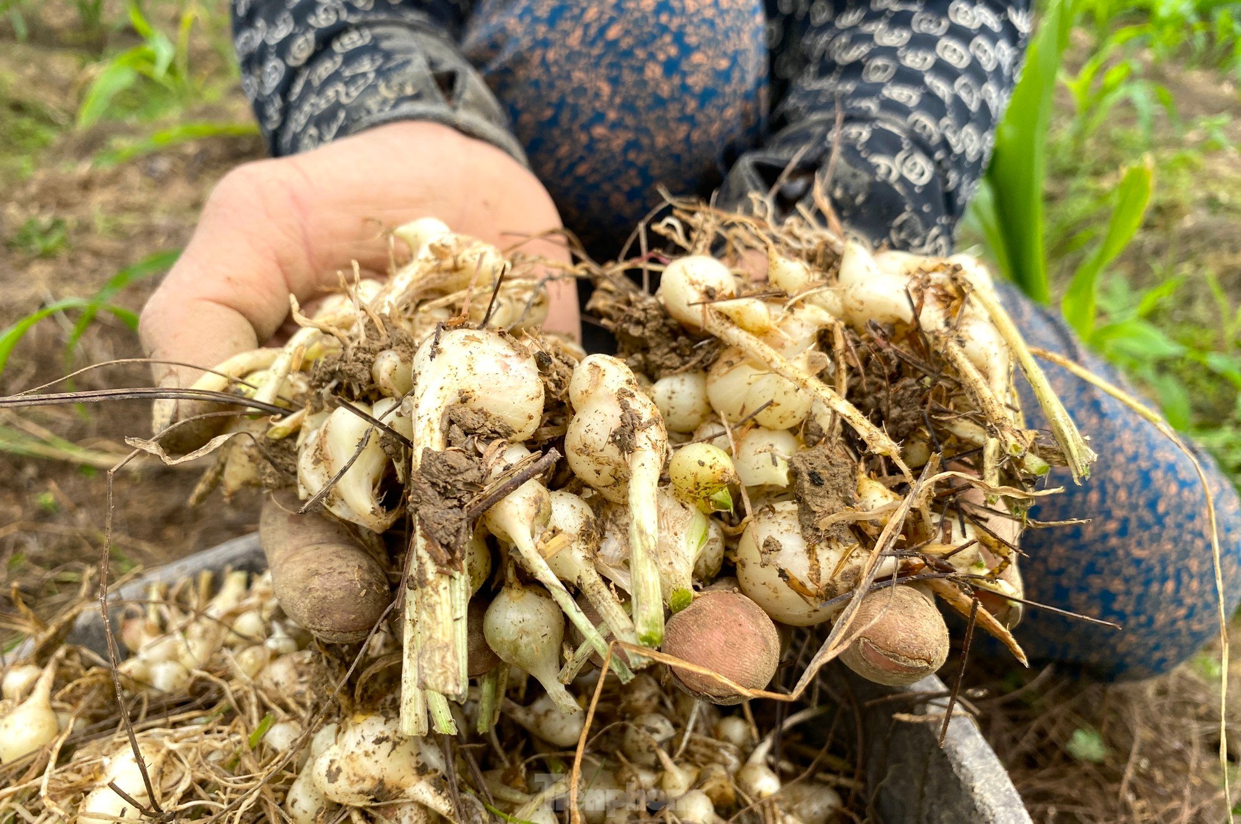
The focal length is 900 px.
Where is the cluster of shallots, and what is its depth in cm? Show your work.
Pixel: (668, 460)
Edges: (221, 460), (1084, 467)
Size in pixels = sqrt((1084 - 221)**2 + (467 - 460)**2) = 863 px
Actual size ~ 14.5 cm
Distance from the camera = focal length * actual size / size in pixels = 900 * 14.5 / 863 = 15.1 cm
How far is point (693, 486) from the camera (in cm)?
14.5
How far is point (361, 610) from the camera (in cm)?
14.7
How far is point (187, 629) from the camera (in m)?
0.21
